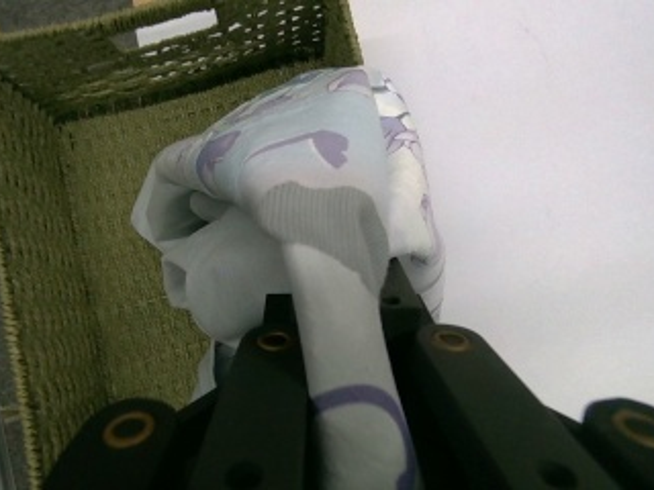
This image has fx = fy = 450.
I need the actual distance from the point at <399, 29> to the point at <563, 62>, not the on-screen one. 15.3 cm
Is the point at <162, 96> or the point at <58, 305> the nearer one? the point at <58, 305>
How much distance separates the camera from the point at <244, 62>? 37.8 cm
